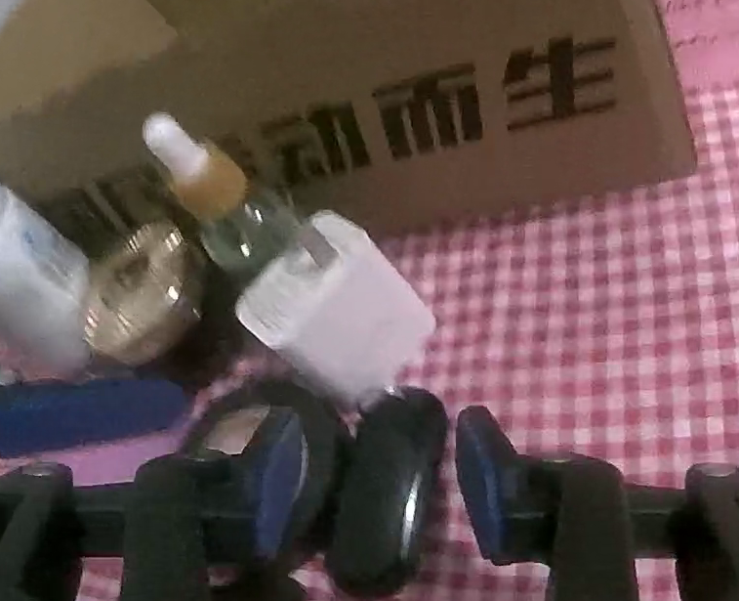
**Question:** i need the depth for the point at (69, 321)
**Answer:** The camera is 0.262m from the point at (69, 321).

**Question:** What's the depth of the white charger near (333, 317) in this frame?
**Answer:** Approximately 0.197m.

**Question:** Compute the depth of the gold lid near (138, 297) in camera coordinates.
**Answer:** It's roughly 0.242m from the lens.

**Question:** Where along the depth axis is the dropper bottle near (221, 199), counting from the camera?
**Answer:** That's 0.203m.

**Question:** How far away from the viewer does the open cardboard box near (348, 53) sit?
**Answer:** The camera is 0.182m from the open cardboard box near (348, 53).

